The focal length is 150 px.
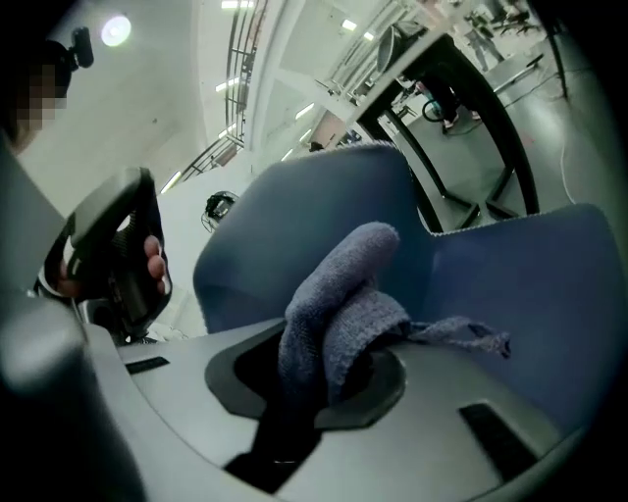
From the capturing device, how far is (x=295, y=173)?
0.241m

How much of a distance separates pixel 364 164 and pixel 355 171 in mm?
22

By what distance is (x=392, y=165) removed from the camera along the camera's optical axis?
23.5 cm

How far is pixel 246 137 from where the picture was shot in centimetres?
323.3

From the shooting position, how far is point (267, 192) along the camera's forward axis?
0.239 metres

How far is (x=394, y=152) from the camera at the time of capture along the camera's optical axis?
234mm

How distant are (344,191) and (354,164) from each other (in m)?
0.054

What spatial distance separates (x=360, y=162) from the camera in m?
0.231

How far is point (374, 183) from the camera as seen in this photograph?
0.776 ft

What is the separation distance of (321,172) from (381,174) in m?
0.107

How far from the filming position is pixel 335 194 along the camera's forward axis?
0.236 meters

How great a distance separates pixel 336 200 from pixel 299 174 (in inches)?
3.09

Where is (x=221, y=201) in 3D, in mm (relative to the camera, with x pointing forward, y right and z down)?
(1162, -820, -411)

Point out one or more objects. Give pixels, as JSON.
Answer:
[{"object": "dark blue upholstered chair", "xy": [324, 211]}]

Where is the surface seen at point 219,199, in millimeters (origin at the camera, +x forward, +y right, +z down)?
(1157, -839, -430)
